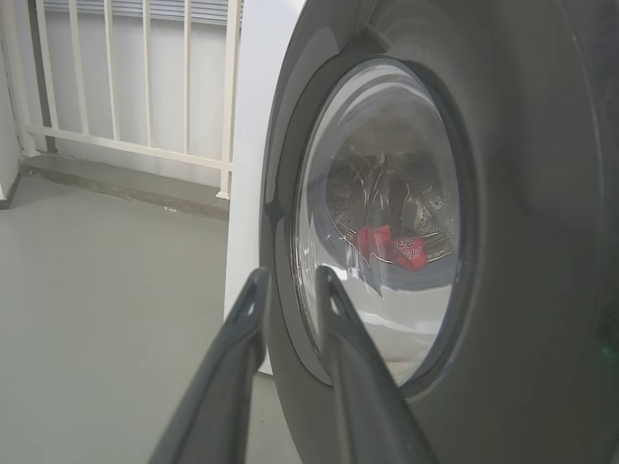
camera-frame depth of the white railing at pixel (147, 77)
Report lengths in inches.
About 48.0 in

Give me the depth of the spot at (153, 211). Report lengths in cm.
About 138.5 cm

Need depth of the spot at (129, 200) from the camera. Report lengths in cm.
About 141.7 cm

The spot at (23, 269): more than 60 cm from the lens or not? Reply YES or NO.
YES

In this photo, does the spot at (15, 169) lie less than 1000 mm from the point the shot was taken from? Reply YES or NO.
NO

